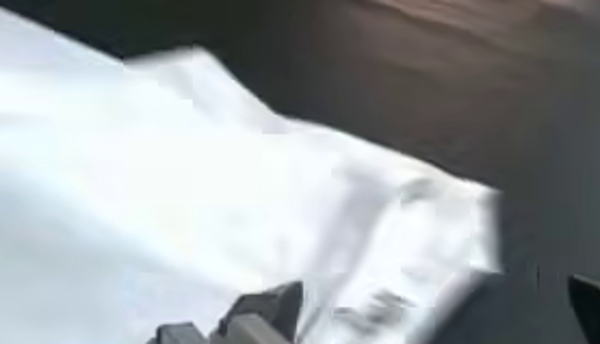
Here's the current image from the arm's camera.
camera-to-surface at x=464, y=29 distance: 0.514 m
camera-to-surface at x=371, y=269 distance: 0.291 m
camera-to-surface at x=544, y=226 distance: 0.328 m
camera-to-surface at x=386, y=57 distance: 0.470 m
